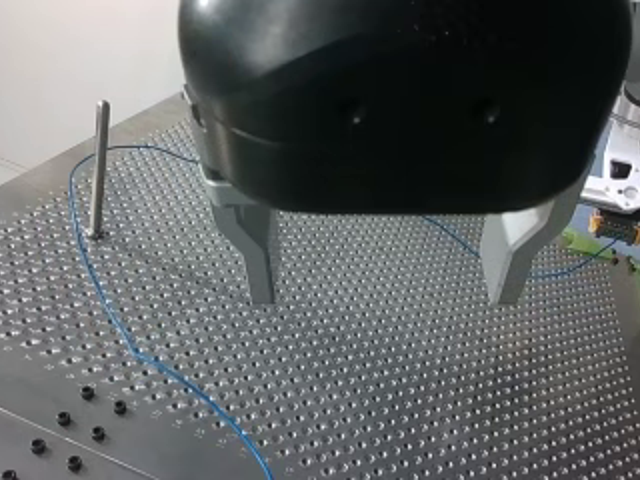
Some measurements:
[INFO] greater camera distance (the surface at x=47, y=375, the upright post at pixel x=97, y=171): upright post at pixel x=97, y=171
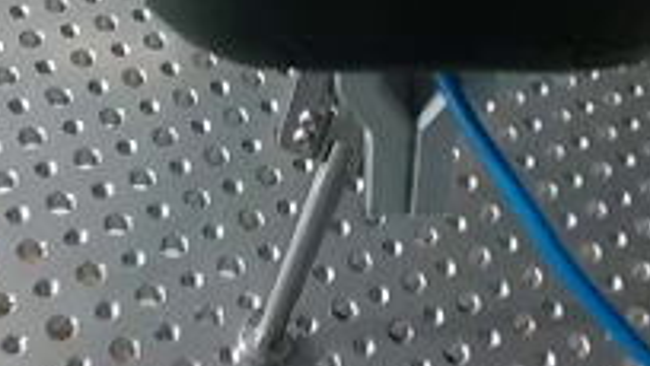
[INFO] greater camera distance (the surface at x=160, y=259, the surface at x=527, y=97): surface at x=527, y=97
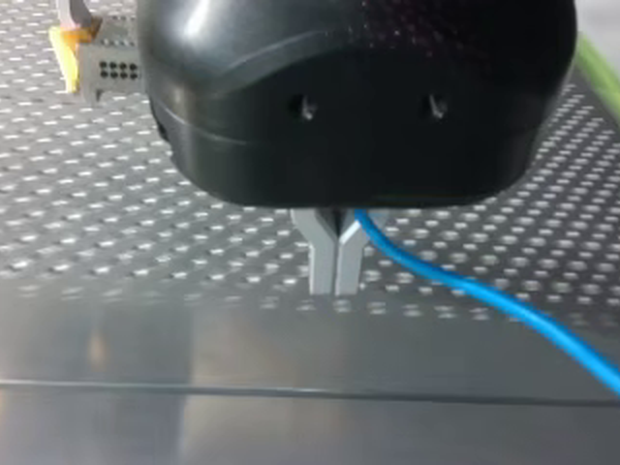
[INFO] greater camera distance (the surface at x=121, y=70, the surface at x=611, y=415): surface at x=611, y=415
